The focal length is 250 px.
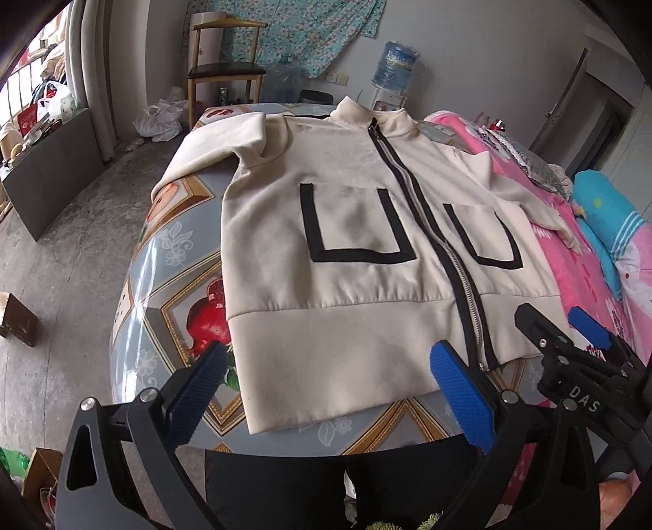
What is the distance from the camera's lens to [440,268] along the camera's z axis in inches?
10.12

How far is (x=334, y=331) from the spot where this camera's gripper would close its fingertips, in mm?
65

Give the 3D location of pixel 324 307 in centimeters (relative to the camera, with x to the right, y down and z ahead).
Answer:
(-0.2, 2.7, 20.5)

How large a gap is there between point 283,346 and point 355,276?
0.09 metres

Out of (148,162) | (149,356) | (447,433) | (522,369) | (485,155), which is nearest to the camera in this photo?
(149,356)

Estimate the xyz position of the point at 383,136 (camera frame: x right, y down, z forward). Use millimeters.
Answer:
(118, -287, 456)

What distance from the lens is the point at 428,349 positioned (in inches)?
7.98

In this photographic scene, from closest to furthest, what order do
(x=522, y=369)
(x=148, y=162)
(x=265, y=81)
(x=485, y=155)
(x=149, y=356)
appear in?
1. (x=149, y=356)
2. (x=522, y=369)
3. (x=485, y=155)
4. (x=148, y=162)
5. (x=265, y=81)

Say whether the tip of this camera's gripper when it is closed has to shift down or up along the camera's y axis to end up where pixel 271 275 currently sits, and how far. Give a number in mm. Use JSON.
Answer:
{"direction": "up", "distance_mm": 34}

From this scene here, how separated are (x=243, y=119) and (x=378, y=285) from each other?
34.9cm

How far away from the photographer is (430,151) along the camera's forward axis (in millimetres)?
464

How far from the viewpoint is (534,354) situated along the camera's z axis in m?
0.23

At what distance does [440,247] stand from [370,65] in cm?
190.2

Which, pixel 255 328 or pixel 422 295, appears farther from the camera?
pixel 422 295

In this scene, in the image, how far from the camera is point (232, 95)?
137.7 centimetres

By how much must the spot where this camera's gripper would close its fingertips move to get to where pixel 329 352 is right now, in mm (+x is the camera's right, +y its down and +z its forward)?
(3, 24, 54)

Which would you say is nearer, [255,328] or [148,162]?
[255,328]

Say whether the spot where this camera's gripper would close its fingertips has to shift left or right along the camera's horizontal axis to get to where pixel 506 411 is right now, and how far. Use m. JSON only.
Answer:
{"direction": "right", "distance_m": 0.057}

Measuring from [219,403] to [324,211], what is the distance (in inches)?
8.67

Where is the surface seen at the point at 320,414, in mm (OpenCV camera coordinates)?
(-4, 101, 160)

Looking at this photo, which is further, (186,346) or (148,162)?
(148,162)

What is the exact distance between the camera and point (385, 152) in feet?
1.37

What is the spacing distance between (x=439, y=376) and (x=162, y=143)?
5.158 ft

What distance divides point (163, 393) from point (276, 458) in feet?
0.45

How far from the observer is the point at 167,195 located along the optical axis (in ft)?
0.85

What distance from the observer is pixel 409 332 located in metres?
0.21

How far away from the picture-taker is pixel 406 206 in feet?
1.05
